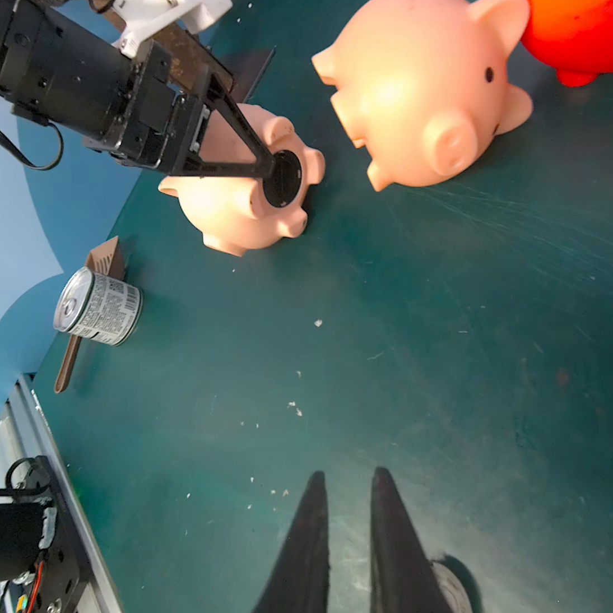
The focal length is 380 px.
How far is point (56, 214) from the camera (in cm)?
60.8
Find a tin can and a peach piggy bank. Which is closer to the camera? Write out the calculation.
Tin can: at (99, 307), depth: about 43.8 cm
Peach piggy bank: at (424, 99), depth: about 21.2 cm
Depths: 21.2 < 43.8
Answer: peach piggy bank
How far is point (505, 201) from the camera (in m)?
0.247
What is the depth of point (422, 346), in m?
0.242
